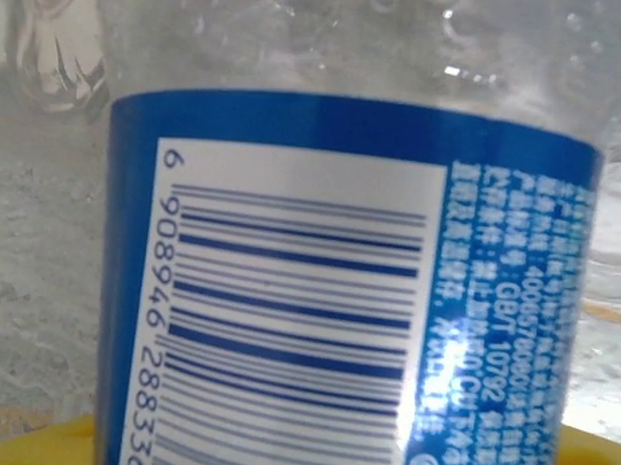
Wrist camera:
1. Tell me the distance from the viewpoint to pixel (576, 460). Use centimeters.
~7.1 centimetres
2. Tell me the distance from the viewpoint to pixel (141, 77). Use centimeters.
~11.7 centimetres
3. Tell me the distance from the viewpoint to pixel (54, 295). Use centimeters.
~11.4 centimetres
4. Tell me the distance from the viewpoint to pixel (620, 144). Use centimeters.
~13.0 centimetres
5. Tell me the distance from the viewpoint to pixel (125, 327). Use centimeters.
~5.8 centimetres
6. Tell me the distance from the viewpoint to pixel (568, 446). Use centimeters.
~7.2 centimetres
